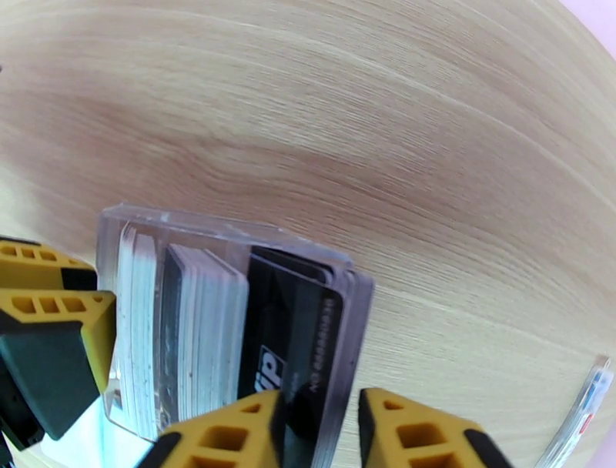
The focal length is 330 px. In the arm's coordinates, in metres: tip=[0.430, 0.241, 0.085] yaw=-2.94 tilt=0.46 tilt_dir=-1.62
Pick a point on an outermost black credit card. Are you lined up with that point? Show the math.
Outermost black credit card: pixel (289, 339)
Spot straight below the gripper: (325, 402)
Error right in the picture ≈ -0.010 m
Error up in the picture ≈ 0.021 m
Picture right, in the arm's axes = (cos(yaw), sin(yaw)) = (cos(-2.94), sin(-2.94)) = (-0.980, -0.200)
Picture up, in the arm's axes = (-sin(yaw), cos(yaw)) = (0.200, -0.980)
Move = error right · picture right + error up · picture up = -0.010 · (-0.980, -0.200) + 0.021 · (0.200, -0.980) = (0.014, -0.019) m
Target = tip + move = (0.430, 0.241) + (0.014, -0.019) = (0.444, 0.222) m
Length of the move = √(0.014² + (-0.019)²) = 0.024 m
Lined up (within 0.02 m)? 0.024 ≥ 0.02, so no
